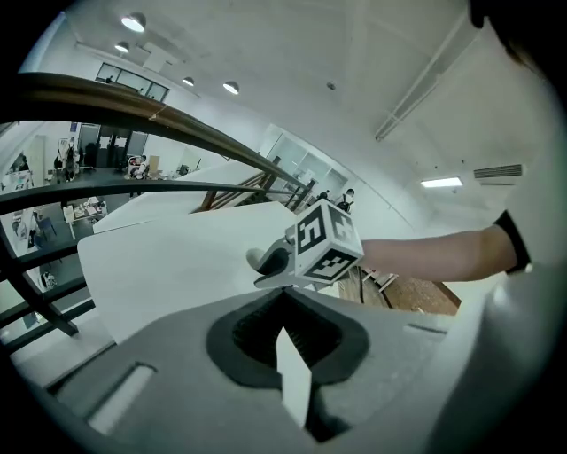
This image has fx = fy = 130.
Operator: Please report the distance between the lens and the cup at (257, 261). Report lengths in m. Just the number.
Robot: 0.42
Operator: which of the surface at (385, 283) and the surface at (166, 220) does the camera see from farther away
Robot: surface at (385, 283)
Operator: Need depth of the surface at (292, 109) from the camera. Report lengths in m. Just the number.
Robot: 3.47
Operator: Which is closest to the camera between the surface at (234, 224) and the surface at (245, 129)?
Robot: surface at (234, 224)
Operator: Find the distance between the surface at (366, 170) and the camera. Report lengths in m. Just the number.
Robot: 3.50
Operator: Give an estimate of the distance between the surface at (373, 160) and the cup at (257, 261). Report lengths in m. Just the number.
Robot: 4.55
Operator: How far away from the viewer does the surface at (373, 160) sit? Report lengths in m. Just the number.
Robot: 3.36
